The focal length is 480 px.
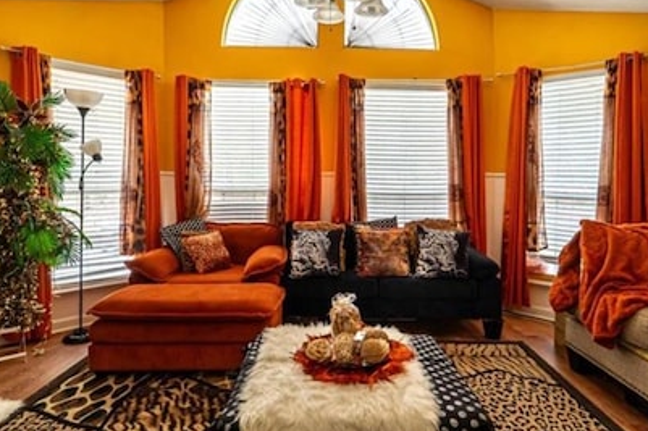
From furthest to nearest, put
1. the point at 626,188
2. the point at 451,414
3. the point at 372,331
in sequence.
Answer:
the point at 626,188 > the point at 372,331 > the point at 451,414

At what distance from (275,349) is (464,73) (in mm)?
3456

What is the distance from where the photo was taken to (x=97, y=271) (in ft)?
13.7

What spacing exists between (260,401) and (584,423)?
1692 mm

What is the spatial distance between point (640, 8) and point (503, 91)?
120 cm

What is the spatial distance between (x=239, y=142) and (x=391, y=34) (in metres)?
1.79

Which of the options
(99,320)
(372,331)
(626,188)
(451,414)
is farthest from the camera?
(626,188)

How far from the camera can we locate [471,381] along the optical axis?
2908 millimetres

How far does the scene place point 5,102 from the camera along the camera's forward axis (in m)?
3.23

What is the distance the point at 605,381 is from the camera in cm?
297

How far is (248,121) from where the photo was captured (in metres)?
4.54

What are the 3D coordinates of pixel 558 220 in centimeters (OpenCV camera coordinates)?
(211, 5, 441)

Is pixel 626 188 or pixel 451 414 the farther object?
pixel 626 188

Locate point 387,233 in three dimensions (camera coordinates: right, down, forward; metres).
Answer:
(0.52, 0.15, 3.99)

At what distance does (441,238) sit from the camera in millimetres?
3861

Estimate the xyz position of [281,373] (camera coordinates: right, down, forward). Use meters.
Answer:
(-0.18, 0.66, 1.99)

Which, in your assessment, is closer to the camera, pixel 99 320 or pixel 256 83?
pixel 99 320

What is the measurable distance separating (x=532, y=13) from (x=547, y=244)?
6.88 ft

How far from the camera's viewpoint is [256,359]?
217cm

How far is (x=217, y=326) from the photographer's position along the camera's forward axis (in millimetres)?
2969

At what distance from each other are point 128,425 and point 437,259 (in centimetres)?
245

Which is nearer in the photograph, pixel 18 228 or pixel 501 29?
pixel 18 228

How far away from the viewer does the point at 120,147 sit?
430 cm
